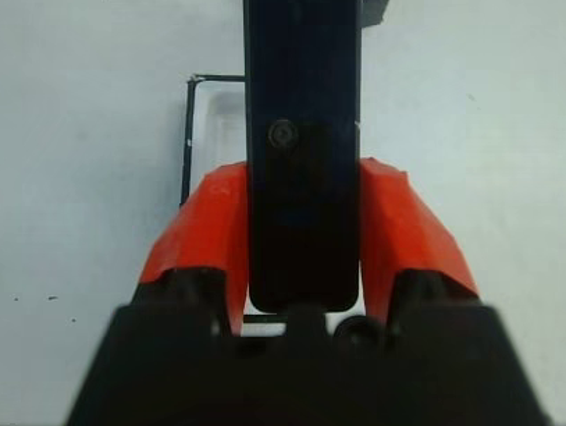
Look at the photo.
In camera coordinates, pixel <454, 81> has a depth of 21.1 cm.
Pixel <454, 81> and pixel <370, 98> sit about 4.5 cm from each other.
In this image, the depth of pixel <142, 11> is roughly 21.6 cm.
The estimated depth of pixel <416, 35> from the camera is 21.4 cm.
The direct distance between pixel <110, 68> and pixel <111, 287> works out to 10.8 cm.
